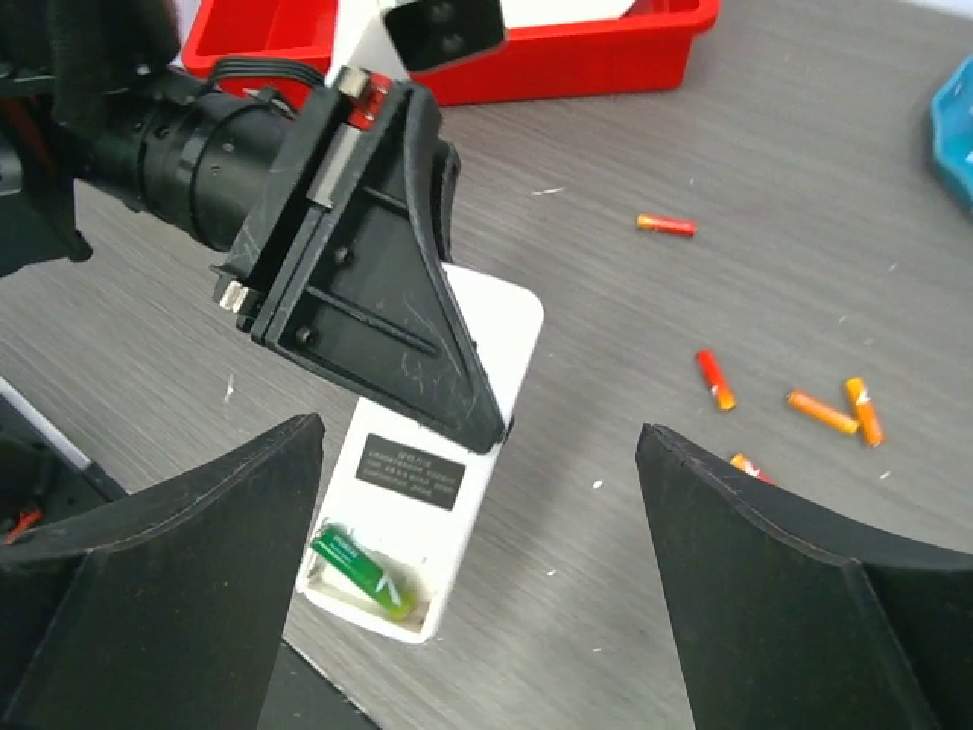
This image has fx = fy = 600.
(1) What is the distance that the fingertips are from the remote control in cm? Answer in JSON.
Solution: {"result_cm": 6.3}
(2) Quick check: fingertips to the black label, along the approach axis, how far in cm? Answer in JSON.
Solution: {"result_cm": 2.4}
(3) Which way should I jog the tool to line it up with the black label, left or right? Answer in JSON.
Solution: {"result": "left"}
